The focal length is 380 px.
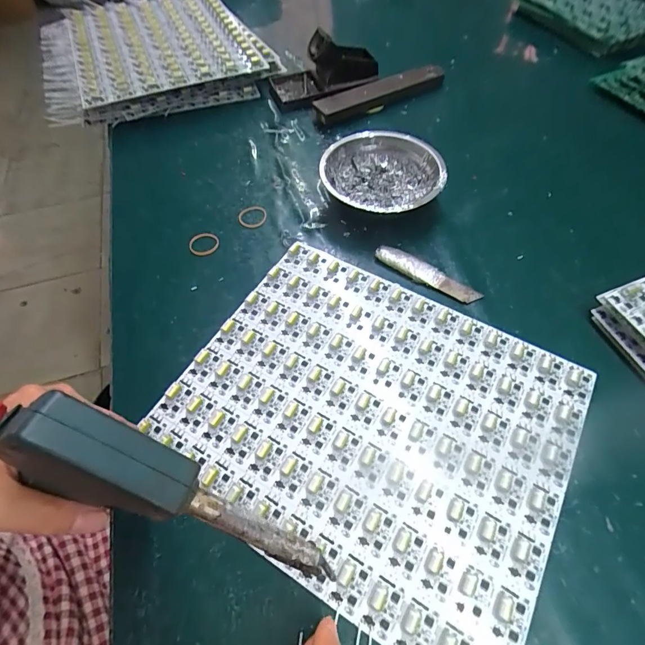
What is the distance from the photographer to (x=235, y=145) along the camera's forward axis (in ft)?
1.602

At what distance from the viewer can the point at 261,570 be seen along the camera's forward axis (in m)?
0.246

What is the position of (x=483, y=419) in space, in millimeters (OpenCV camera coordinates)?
(123, 74, 293)

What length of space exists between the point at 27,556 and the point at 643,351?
511mm

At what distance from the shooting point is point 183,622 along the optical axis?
0.235 metres

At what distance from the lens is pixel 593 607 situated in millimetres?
236

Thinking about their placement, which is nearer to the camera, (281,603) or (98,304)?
(281,603)

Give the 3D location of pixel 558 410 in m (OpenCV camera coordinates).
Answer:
(0.183, 0.068, 0.297)

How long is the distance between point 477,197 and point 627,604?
0.365m

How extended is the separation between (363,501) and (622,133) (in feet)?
1.794

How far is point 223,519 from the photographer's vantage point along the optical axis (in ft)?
0.638

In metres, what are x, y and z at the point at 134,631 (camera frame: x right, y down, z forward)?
(-0.114, 0.187, 0.233)

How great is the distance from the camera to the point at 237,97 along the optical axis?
1.829 feet

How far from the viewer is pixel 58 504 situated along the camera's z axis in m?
0.203

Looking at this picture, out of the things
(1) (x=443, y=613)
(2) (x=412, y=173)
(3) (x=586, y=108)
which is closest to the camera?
(1) (x=443, y=613)

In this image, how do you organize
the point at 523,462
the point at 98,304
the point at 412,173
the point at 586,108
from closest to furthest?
the point at 523,462
the point at 412,173
the point at 586,108
the point at 98,304

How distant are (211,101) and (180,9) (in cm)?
21.8

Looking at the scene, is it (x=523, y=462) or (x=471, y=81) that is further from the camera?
(x=471, y=81)

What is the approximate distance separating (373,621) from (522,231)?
14.36 inches

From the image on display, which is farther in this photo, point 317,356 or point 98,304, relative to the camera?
point 98,304

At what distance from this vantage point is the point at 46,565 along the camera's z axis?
29.6cm

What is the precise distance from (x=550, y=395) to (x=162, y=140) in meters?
0.558

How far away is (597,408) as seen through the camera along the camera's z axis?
30.0 cm
